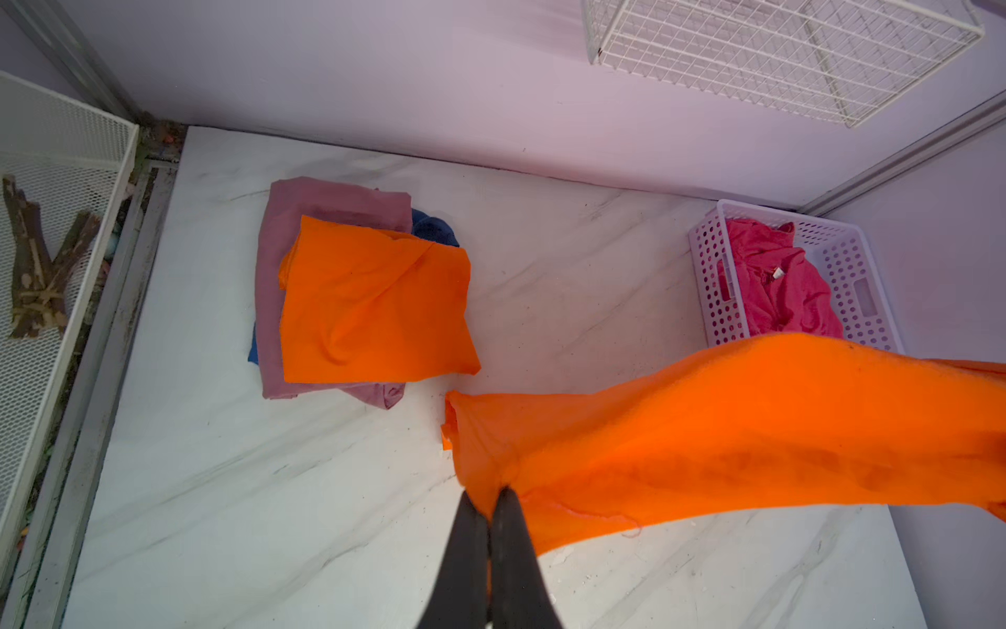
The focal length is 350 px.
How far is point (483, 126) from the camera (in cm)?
51.4
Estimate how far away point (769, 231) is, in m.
0.634
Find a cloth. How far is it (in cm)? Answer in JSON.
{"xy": [372, 322], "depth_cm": 38.5}
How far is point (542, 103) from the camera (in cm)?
48.2
